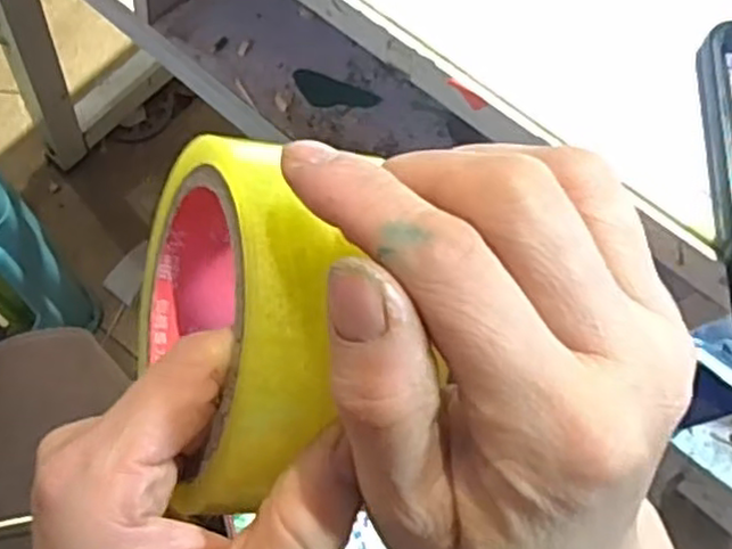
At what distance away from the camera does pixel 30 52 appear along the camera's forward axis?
83.9 centimetres

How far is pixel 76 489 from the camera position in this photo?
164 mm

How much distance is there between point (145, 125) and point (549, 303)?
109.3cm

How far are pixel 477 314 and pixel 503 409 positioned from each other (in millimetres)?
18

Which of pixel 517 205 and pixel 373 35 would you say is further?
pixel 373 35

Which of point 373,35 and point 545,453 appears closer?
point 545,453

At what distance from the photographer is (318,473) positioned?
0.579ft

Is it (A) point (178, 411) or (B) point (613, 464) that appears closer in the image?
(B) point (613, 464)

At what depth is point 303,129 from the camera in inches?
21.50

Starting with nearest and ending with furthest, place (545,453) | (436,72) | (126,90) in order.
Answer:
(545,453) < (436,72) < (126,90)

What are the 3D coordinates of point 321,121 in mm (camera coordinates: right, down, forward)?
(-33, -110, 550)

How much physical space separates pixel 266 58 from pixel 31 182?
68.9 centimetres

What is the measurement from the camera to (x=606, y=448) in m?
0.15

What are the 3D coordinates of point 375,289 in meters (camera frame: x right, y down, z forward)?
(0.001, 0.002, 0.146)

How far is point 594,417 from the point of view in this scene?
0.494 feet

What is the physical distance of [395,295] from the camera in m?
0.15

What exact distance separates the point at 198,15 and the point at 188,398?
0.46 m

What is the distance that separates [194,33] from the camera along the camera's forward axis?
555 mm

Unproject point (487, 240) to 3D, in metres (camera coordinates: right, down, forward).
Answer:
(0.021, -0.007, 0.153)

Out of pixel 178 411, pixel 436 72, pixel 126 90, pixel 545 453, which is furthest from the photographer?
pixel 126 90

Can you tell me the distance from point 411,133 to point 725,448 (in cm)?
26.3

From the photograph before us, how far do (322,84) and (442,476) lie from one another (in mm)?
439

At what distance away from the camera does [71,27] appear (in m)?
1.18
